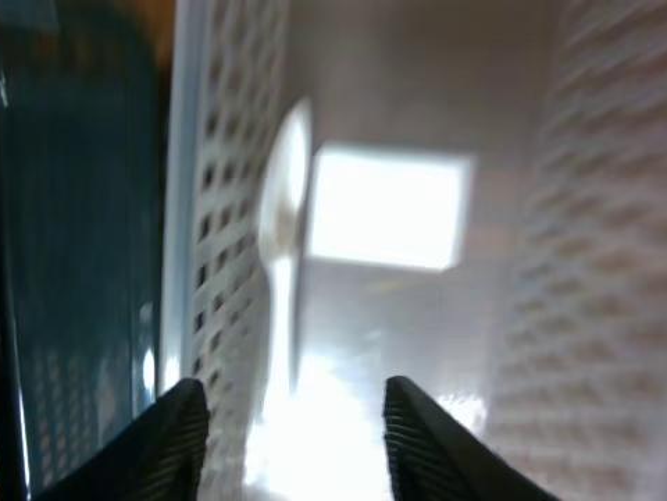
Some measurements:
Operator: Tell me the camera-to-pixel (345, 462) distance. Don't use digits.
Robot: nine inches
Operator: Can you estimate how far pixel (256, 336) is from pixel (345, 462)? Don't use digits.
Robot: three inches
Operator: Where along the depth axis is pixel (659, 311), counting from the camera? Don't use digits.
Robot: eight inches
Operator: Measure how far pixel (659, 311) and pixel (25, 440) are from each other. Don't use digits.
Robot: eleven inches
